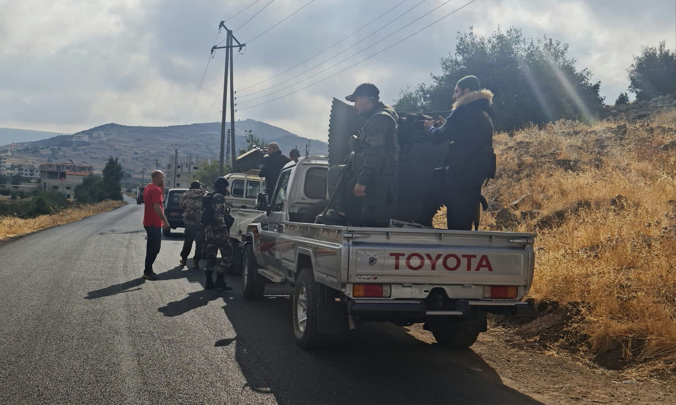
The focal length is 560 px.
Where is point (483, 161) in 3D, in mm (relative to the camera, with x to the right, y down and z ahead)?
(1575, -442, 6051)

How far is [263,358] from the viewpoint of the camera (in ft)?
17.4

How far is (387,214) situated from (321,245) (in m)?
1.08

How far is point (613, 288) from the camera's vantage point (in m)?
6.24

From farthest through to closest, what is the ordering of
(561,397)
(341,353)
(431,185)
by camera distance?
(431,185), (341,353), (561,397)

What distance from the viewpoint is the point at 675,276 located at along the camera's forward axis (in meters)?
6.13

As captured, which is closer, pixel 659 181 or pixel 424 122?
pixel 424 122

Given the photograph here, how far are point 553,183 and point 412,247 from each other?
354 inches

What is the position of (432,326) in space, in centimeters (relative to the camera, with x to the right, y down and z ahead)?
(99, 130, 582)

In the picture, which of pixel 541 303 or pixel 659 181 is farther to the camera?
pixel 659 181

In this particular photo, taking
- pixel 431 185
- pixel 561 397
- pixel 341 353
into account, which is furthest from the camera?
pixel 431 185

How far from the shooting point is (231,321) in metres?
6.91

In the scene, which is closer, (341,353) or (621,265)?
(341,353)

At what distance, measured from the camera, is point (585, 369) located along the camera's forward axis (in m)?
5.38

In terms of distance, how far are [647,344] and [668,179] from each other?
6437 mm

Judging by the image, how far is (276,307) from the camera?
8.18m

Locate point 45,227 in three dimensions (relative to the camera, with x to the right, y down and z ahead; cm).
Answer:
(-1288, 110, 2458)

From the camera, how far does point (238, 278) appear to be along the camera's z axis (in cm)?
1149

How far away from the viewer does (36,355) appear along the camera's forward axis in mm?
5066

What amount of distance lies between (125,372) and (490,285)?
3.25 meters

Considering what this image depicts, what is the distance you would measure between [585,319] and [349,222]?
2.79 metres

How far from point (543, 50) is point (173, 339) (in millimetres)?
32637

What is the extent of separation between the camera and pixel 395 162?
19.9 feet
